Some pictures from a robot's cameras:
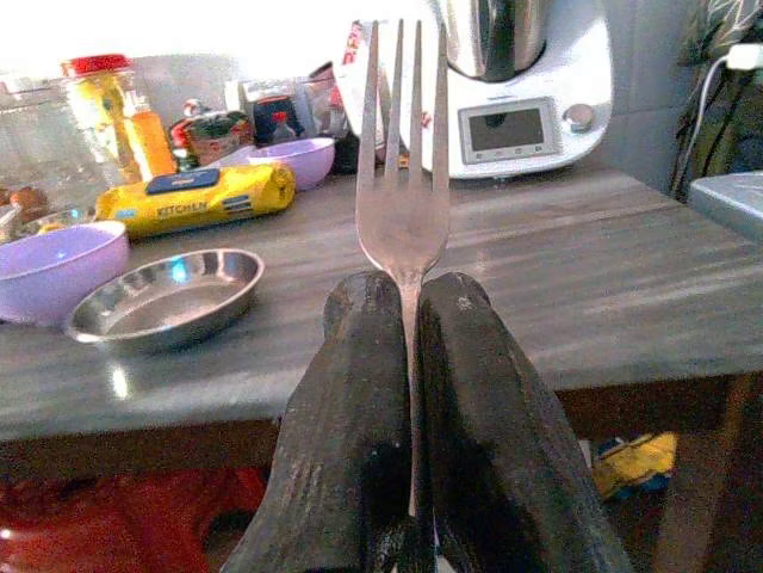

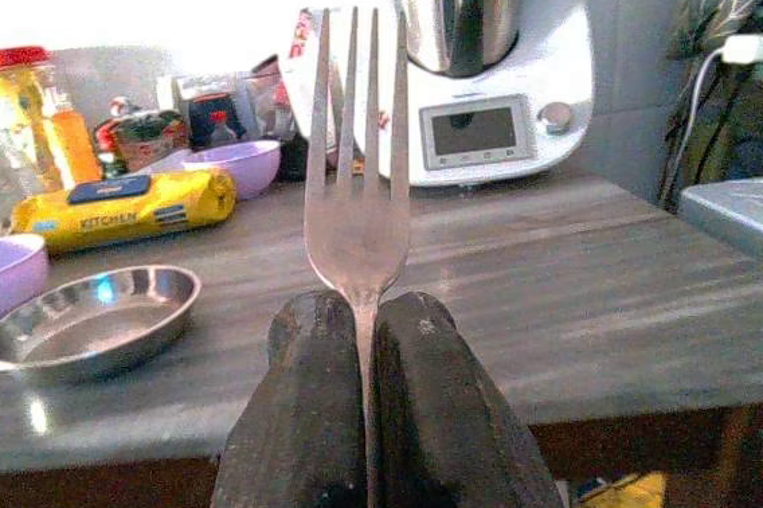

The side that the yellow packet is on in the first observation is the left.
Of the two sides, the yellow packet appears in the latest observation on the left.
